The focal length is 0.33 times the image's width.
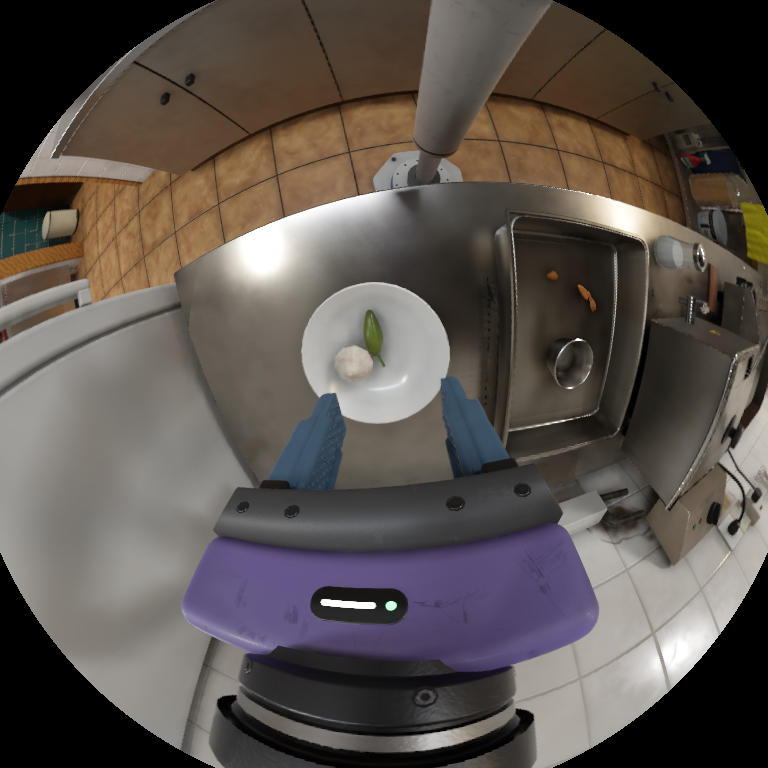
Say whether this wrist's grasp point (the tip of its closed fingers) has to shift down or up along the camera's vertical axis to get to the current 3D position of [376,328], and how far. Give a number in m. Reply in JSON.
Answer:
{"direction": "up", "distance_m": 0.079}

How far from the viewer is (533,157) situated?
2.200ft

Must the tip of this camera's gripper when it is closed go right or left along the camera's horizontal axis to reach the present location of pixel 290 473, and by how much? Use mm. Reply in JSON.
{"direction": "left", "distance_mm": 40}

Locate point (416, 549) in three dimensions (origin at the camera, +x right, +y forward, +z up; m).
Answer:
(0.007, 0.047, -0.036)

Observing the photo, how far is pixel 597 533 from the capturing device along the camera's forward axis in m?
0.32

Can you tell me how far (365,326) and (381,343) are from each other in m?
0.03

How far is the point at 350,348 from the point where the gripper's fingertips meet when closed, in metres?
0.17

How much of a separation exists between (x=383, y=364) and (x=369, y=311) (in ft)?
0.23

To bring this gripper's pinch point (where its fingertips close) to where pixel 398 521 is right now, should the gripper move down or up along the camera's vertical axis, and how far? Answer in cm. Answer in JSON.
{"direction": "down", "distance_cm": 1.9}

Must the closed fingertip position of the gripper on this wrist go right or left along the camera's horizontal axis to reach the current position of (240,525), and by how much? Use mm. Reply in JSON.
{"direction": "left", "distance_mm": 44}

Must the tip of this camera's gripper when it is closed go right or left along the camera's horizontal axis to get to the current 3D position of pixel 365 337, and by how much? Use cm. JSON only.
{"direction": "left", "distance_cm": 2.6}

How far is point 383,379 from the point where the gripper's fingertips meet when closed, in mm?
190

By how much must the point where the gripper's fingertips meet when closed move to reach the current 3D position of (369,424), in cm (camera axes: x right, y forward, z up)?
(-2.8, 25.4, -5.3)

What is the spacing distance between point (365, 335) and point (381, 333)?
0.02m

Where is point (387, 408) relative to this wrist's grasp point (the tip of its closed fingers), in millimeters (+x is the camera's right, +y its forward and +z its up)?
(1, 183, -20)

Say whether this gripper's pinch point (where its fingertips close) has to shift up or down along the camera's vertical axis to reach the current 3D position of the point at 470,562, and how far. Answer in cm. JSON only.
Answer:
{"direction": "down", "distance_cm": 2.3}

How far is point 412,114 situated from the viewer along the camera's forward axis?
0.64 m

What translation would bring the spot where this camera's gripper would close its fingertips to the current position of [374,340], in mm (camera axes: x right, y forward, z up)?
(-15, 146, 65)

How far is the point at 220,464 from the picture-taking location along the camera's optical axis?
45.6 cm

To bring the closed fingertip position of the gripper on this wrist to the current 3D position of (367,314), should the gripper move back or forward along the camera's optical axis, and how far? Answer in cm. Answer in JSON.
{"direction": "forward", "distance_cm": 13.9}
